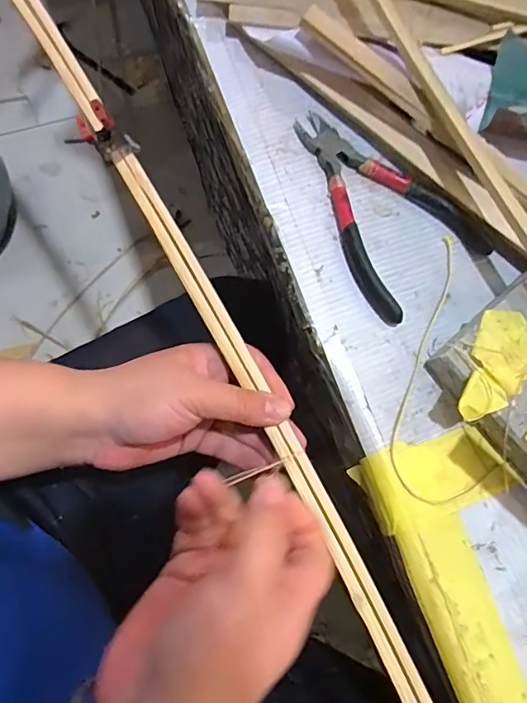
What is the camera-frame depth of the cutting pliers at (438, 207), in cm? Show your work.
Edge pixels: (295, 121), (491, 253)
Physical span across the line of sight ~ 15.6 cm
Apparent span = sqrt((491 - 295)**2 + (253 - 121)**2) = 236 px
Focal length ~ 520 px
Distance from the camera = focal length * physical span / apparent span = 520 * 15.6 / 236 = 34.4 cm
